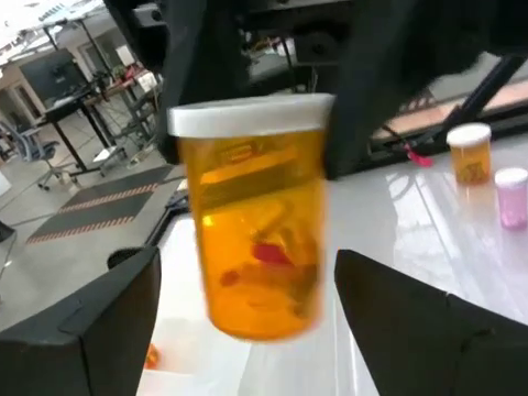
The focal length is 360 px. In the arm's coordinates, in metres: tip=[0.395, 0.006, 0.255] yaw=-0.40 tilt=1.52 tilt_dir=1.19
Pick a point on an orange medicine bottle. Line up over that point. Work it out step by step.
Orange medicine bottle: pixel (259, 242)
Spot straight below the gripper: (250, 263)
Offset right in the picture ≈ 0.005 m
Offset up in the picture ≈ -0.008 m, ignoring height (the point only appears above the landing spot because of the viewpoint)
Picture right, in the arm's axes = (cos(yaw), sin(yaw)) = (cos(-0.40), sin(-0.40)) = (0.921, -0.389)
Picture up, in the arm's axes = (-sin(yaw), cos(yaw)) = (0.389, 0.921)
Move = offset right · picture right + offset up · picture up = 0.005 · (0.921, -0.389) + (-0.008) · (0.389, 0.921) = (0.001, -0.009) m
Target = tip + move = (0.395, 0.006) + (0.001, -0.009) = (0.396, -0.003) m
Length of the move = √(0.001² + (-0.009)²) = 0.009 m
Lined up already (within 0.02 m)? 0.009 < 0.02, so yes
